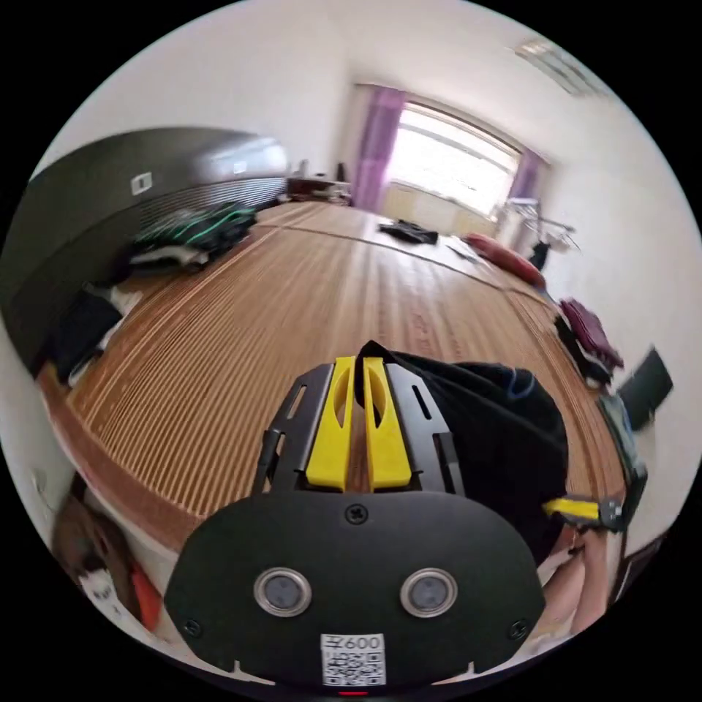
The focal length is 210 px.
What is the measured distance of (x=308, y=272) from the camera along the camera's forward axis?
590 mm

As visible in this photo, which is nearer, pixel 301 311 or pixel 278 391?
pixel 278 391

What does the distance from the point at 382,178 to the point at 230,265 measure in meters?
4.203

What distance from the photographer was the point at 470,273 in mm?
942

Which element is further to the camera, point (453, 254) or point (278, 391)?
point (453, 254)

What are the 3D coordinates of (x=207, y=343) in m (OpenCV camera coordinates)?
(-0.287, -0.026, 0.340)

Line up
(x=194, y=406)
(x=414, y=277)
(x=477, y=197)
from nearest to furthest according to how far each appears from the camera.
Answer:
1. (x=194, y=406)
2. (x=414, y=277)
3. (x=477, y=197)

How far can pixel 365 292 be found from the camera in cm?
57.5

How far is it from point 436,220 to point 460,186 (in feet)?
3.203

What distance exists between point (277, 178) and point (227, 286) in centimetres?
179.4

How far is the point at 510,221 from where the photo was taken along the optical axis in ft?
7.808

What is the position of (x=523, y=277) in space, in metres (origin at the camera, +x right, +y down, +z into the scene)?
(1.341, -0.627, 1.243)

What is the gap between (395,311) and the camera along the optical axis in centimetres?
54.0

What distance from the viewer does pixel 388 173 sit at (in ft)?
10.270

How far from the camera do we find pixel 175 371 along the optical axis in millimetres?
281

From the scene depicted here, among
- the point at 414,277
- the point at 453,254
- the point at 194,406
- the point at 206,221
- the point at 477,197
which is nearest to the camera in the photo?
the point at 194,406

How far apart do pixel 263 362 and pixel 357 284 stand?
374 mm

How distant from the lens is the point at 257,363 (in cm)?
34.1

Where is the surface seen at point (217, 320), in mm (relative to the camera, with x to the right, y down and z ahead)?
(-297, -78, 384)

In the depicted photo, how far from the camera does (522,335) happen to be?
0.652 metres

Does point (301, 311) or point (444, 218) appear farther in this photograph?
point (444, 218)

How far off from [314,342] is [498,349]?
531mm

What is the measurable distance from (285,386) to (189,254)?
493mm
